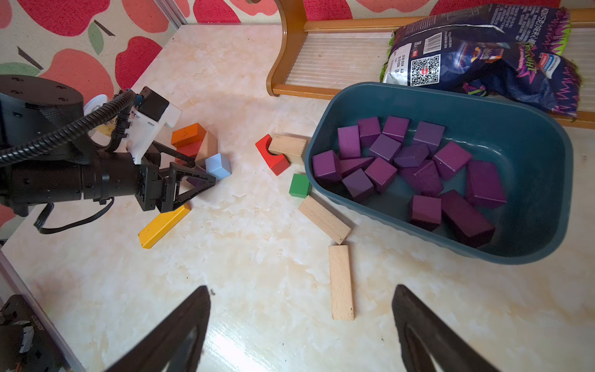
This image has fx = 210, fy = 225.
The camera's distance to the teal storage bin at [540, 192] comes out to 8 inches.
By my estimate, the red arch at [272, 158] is 13 inches from the camera.
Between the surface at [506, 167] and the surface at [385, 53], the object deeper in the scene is the surface at [385, 53].
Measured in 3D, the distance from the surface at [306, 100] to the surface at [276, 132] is 3 inches.
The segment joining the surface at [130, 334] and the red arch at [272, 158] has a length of 13 inches.
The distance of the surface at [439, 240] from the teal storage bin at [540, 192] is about 5 inches.
